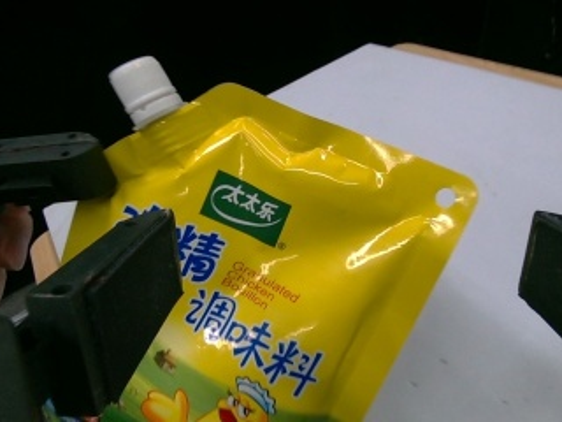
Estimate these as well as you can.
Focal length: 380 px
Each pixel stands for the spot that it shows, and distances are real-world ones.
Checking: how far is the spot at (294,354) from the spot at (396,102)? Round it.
Around 37 centimeters.
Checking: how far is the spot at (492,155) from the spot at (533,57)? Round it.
Around 127 centimeters.
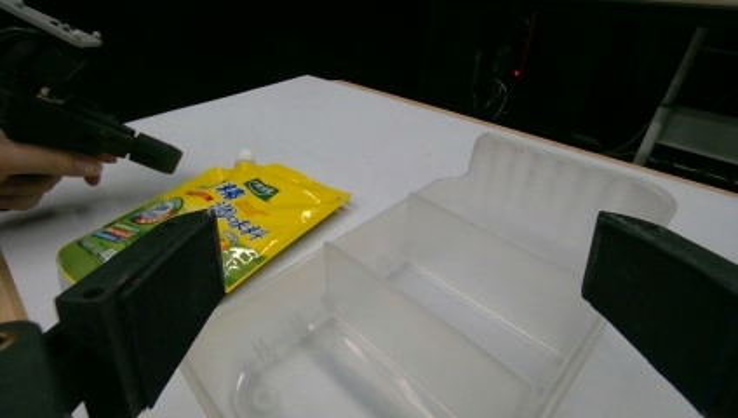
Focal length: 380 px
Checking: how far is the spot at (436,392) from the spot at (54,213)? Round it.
Around 38 centimeters.
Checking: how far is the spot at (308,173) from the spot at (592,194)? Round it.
Around 27 centimeters.
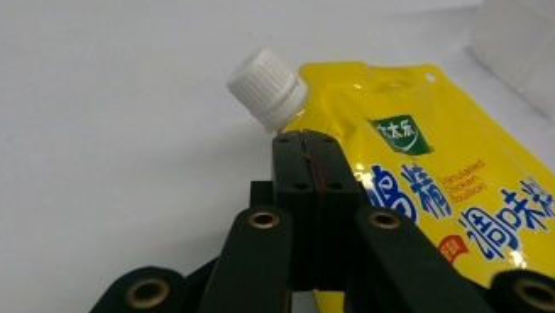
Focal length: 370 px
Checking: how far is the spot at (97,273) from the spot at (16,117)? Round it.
Around 10 centimeters.
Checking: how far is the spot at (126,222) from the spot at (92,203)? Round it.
Around 2 centimeters.
